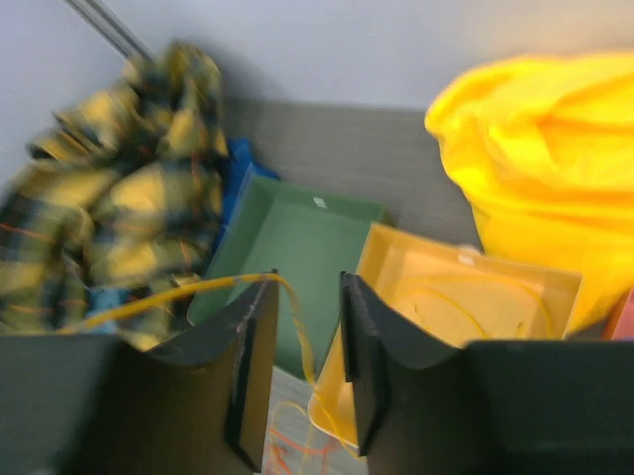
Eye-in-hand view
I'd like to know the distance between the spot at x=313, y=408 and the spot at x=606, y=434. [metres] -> About 0.361 m, straight-line.
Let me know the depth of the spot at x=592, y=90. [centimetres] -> Maybe 28.4 cm.
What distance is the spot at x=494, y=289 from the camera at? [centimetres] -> Roughly 37.8 cm from the viewpoint.
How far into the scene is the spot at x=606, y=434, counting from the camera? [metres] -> The depth is 0.029 m.
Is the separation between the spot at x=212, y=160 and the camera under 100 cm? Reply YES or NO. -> YES
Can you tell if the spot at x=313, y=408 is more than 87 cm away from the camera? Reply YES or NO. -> NO
